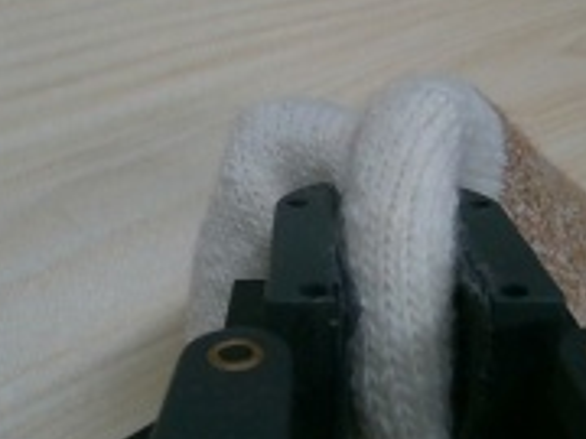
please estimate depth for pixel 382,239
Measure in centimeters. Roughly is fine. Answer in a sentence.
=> I'd say 9 cm.
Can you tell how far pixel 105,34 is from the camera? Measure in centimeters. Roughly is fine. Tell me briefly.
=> 21 cm, roughly.
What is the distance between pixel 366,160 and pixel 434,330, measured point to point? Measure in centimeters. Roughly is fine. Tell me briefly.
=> roughly 3 cm
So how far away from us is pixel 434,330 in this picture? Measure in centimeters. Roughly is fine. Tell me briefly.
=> Looks like 9 cm.
